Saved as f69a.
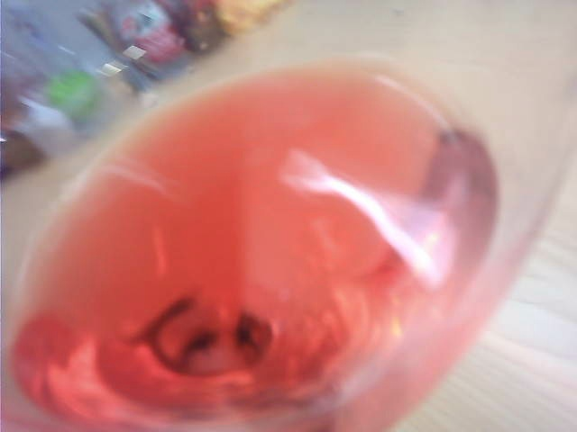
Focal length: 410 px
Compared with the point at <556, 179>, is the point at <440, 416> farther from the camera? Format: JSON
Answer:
{"estimate": false}
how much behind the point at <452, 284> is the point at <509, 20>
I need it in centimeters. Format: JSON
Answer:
{"estimate_cm": 18.5}
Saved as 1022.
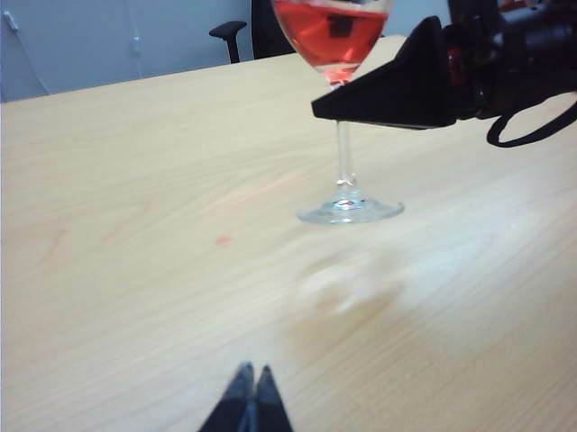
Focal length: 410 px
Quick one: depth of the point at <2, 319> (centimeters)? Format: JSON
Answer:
{"estimate_cm": 26.8}
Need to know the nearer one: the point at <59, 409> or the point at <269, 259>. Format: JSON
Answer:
{"estimate": "point at <59, 409>"}
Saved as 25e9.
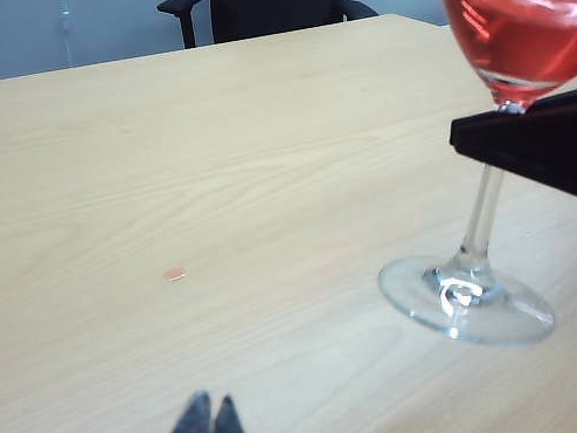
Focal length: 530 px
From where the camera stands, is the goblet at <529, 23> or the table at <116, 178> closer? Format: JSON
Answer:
{"estimate": "goblet"}
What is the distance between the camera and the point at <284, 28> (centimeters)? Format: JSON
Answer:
{"estimate_cm": 175.6}
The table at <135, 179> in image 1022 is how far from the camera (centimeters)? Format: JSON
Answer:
{"estimate_cm": 41.1}
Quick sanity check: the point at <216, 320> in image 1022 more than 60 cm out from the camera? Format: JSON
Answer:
{"estimate": false}
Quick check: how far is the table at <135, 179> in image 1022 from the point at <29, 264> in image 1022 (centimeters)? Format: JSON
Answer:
{"estimate_cm": 13.2}
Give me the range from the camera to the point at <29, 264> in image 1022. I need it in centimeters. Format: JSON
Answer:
{"estimate_cm": 31.0}
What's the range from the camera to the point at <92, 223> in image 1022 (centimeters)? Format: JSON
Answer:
{"estimate_cm": 35.2}
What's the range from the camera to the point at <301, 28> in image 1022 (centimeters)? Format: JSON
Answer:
{"estimate_cm": 23.7}
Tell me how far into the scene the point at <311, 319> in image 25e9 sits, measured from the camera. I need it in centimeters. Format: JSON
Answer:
{"estimate_cm": 31.1}
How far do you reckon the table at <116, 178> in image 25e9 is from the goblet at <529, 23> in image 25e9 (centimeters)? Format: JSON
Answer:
{"estimate_cm": 35.1}
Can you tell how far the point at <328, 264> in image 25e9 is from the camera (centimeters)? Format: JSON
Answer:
{"estimate_cm": 35.4}
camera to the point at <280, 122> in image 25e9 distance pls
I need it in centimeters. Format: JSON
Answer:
{"estimate_cm": 55.0}
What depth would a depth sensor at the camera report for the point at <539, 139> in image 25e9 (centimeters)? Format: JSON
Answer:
{"estimate_cm": 19.4}
